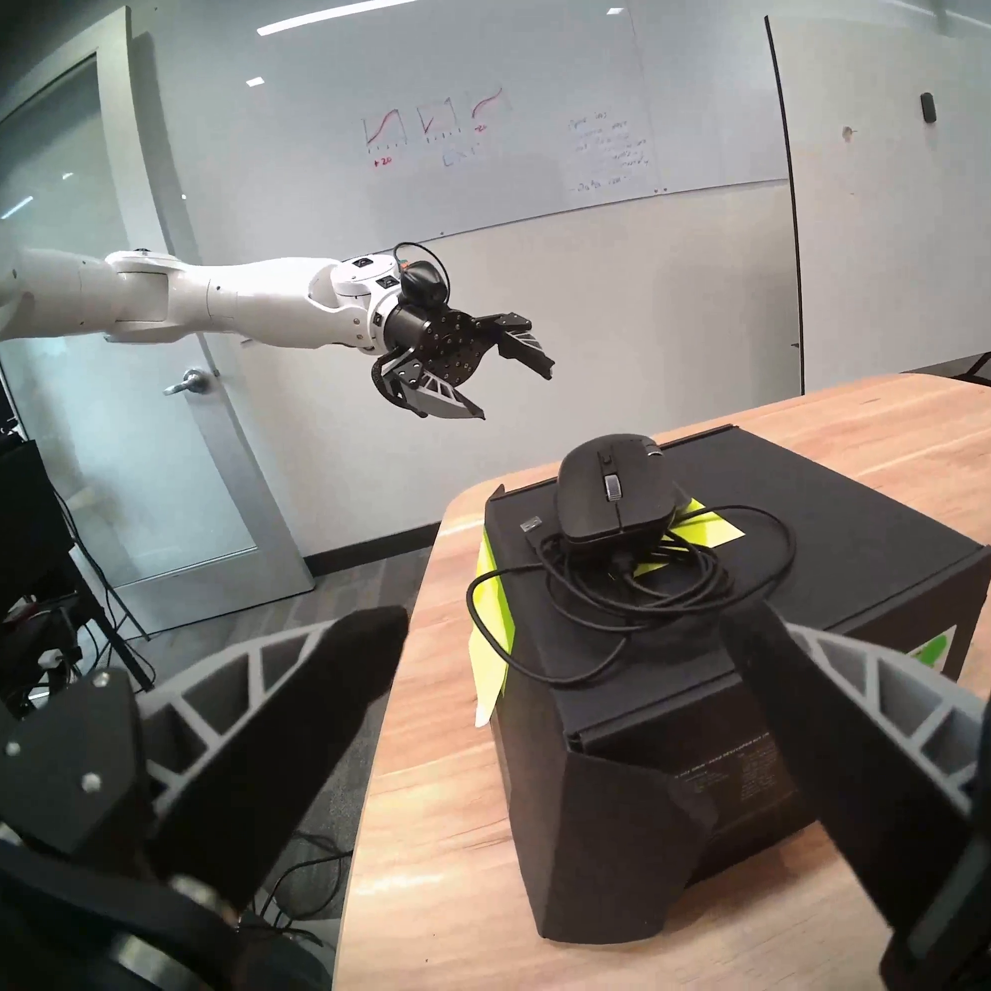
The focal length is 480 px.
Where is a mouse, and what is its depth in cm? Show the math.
Pixel: (617, 490)
Endpoints: (556, 505), (677, 486)
Apparent size = sqrt((677 - 556)**2 + (505 - 486)**2) = 122 px
Real size ~ 6.1 cm
Depth = focal length * real size / apparent size = 480 * 6.1 / 122 = 24.0 cm
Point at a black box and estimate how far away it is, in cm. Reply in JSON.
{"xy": [644, 779], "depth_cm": 15.7}
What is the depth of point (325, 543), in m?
2.137
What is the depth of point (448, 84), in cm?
157.6
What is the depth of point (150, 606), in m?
1.950
